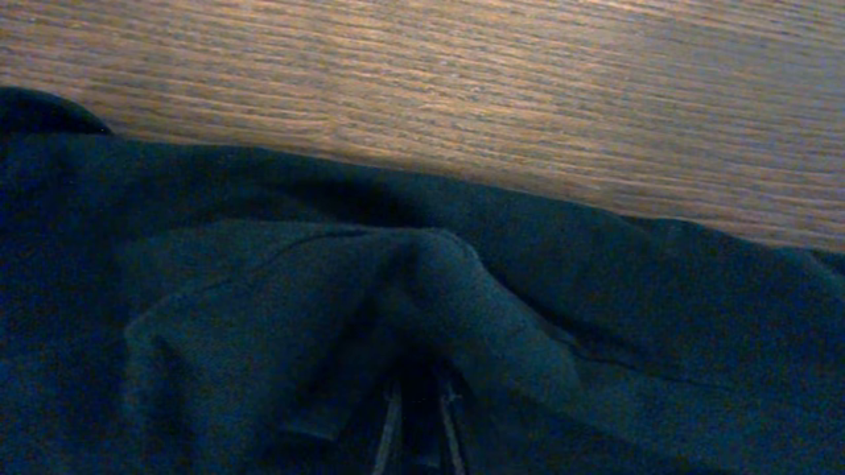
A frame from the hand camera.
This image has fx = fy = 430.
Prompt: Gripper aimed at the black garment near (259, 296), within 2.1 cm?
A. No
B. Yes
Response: A

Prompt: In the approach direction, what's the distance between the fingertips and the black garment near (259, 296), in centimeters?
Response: 1.0 cm

